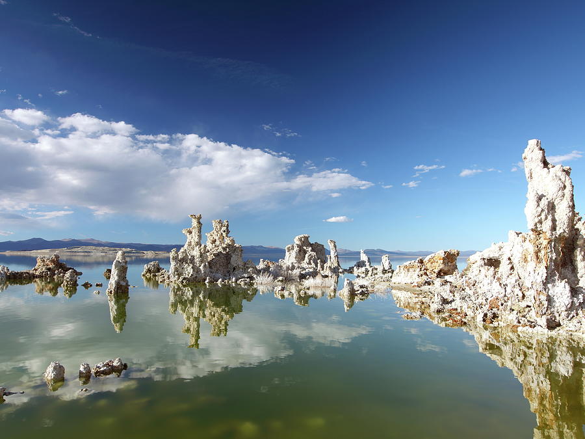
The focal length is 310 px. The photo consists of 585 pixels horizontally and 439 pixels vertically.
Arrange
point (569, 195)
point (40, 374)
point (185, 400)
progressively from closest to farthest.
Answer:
point (185, 400), point (40, 374), point (569, 195)

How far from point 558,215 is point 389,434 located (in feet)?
61.5

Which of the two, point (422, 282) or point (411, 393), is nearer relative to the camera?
point (411, 393)

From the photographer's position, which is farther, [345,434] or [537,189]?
[537,189]

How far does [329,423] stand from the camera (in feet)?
28.5

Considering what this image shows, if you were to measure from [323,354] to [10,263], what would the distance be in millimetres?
98844

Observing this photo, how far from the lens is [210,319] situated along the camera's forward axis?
2191 centimetres

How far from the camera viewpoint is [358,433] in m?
8.26

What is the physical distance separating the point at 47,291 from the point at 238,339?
27900 mm

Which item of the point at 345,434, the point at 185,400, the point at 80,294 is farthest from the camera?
the point at 80,294

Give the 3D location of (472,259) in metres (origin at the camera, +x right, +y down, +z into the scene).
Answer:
(21.33, 4.76, 36.38)

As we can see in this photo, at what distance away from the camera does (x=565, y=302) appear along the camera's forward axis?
1752cm

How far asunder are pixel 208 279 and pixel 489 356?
115 ft

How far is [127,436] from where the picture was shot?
25.8 ft

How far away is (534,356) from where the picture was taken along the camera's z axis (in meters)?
14.1

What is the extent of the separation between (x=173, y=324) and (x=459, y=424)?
55.7 feet

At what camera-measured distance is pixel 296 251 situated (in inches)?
2140

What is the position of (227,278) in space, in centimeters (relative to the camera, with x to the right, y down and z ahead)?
(-961, 879, 4572)

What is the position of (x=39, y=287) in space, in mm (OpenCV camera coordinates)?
(-28826, 7771, 35031)

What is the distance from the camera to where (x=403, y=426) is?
860cm

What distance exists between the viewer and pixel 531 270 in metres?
18.4

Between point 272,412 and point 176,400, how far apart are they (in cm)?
313

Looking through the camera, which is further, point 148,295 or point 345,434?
point 148,295
